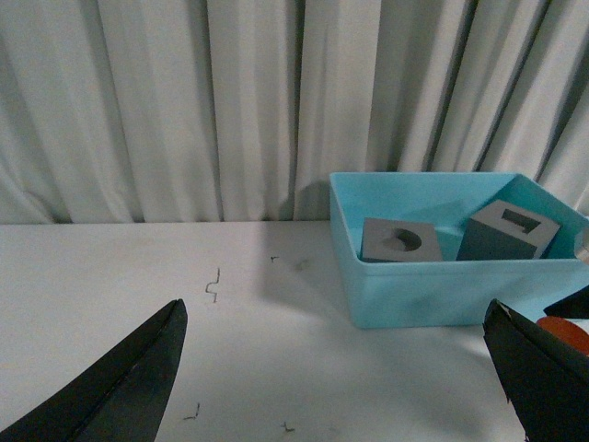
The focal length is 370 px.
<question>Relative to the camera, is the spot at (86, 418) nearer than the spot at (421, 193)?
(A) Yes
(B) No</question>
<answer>(A)</answer>
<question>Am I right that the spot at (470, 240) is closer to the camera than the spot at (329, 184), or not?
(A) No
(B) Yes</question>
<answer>(B)</answer>
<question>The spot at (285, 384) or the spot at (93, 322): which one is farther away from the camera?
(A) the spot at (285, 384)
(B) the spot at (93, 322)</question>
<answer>(B)</answer>
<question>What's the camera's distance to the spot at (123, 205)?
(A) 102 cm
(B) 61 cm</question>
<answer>(B)</answer>
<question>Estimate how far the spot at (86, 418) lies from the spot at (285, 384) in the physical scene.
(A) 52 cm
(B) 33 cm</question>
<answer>(B)</answer>
